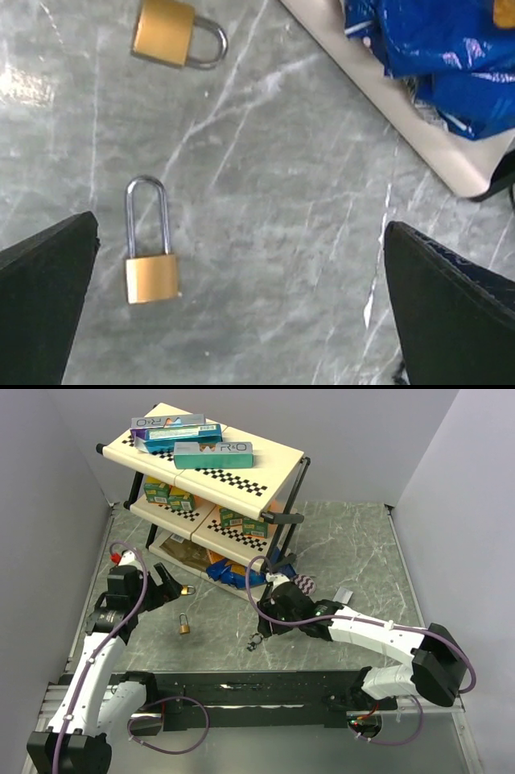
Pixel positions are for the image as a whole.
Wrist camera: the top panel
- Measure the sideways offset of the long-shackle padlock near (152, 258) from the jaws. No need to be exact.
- 6 centimeters left.
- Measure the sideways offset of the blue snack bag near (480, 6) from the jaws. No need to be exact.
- 12 centimeters right.
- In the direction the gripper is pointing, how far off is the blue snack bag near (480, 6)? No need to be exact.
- Roughly 16 centimeters.
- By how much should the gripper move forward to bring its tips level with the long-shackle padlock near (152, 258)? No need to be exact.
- Roughly 6 centimeters.
